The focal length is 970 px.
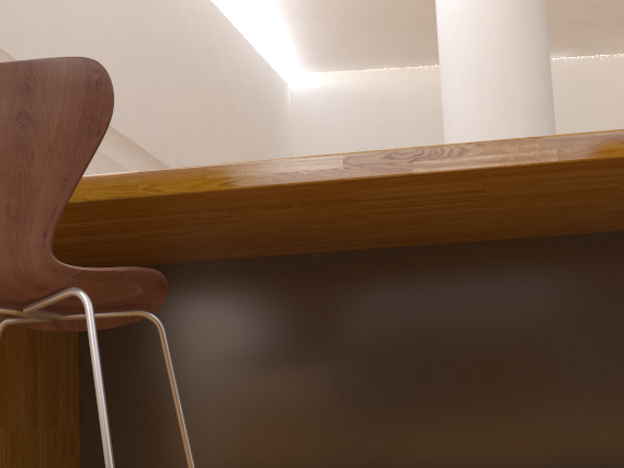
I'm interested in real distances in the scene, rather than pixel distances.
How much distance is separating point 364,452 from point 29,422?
0.77 metres

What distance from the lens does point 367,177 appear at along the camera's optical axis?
167 cm

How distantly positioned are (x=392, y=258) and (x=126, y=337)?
2.29ft

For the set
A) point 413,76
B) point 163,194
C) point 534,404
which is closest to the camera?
point 163,194

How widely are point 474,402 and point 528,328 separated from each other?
0.72 ft

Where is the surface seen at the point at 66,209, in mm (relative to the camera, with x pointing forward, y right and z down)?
(1820, -450, -43)

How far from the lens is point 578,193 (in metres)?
1.85

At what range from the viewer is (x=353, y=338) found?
2357mm

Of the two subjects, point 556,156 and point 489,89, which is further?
point 489,89

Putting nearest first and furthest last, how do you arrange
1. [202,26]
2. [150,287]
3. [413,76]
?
[150,287] → [202,26] → [413,76]

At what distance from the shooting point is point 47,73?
1.43 metres

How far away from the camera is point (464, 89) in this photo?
11.9 ft

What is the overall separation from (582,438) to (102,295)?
1.24 metres

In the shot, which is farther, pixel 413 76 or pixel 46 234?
pixel 413 76

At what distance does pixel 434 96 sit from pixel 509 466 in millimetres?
6205

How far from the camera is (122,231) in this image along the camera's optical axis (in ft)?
6.71

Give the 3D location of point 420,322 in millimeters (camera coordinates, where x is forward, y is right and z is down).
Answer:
(2330, 262, 215)

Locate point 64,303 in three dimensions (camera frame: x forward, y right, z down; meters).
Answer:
(1.53, -0.38, 0.11)

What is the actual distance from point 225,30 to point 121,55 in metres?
1.97

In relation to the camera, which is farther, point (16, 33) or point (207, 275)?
point (16, 33)

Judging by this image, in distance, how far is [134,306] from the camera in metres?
1.67

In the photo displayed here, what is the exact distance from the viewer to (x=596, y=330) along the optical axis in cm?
225

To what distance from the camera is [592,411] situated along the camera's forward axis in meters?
2.22
